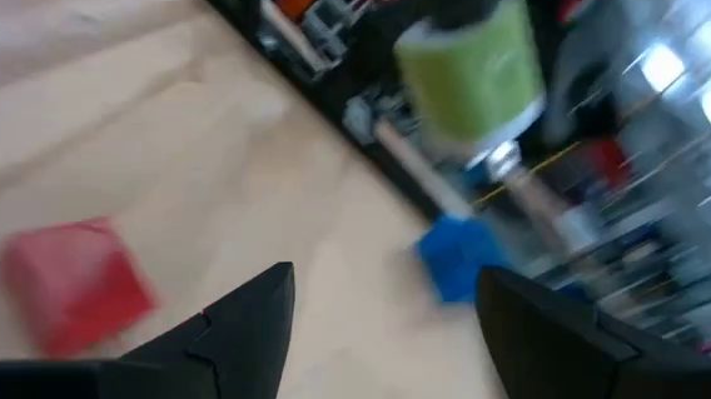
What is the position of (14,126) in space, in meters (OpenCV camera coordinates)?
(-0.192, -0.041, 0.221)

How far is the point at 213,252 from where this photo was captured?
0.905 feet

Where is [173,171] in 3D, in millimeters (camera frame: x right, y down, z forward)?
(-133, -20, 291)

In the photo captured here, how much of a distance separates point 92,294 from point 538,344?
18.3 centimetres

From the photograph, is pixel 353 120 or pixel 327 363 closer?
pixel 327 363

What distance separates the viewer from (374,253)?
17.34 inches

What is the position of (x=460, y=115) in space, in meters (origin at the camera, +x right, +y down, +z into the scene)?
(0.028, -0.023, 0.111)

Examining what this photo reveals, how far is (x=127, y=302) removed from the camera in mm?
186

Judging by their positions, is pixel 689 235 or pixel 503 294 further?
pixel 689 235

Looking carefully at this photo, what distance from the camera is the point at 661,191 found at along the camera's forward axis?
3.626m

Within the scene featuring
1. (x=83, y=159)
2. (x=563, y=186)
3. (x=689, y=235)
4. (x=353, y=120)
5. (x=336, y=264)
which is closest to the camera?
(x=83, y=159)

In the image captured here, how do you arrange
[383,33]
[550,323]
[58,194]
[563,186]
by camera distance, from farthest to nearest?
1. [563,186]
2. [383,33]
3. [58,194]
4. [550,323]

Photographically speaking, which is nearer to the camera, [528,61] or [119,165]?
[528,61]

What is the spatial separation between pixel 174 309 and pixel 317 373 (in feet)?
0.362

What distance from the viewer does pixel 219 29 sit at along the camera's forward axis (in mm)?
473

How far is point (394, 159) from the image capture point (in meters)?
0.603

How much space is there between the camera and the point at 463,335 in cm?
48.4

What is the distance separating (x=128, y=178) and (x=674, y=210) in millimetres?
4508

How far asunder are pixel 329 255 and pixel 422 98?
27.7 cm

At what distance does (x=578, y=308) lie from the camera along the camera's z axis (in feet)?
0.249

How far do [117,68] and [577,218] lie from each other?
295.9cm

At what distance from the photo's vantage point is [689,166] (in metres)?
3.513

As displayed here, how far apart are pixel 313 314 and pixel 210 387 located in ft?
0.871
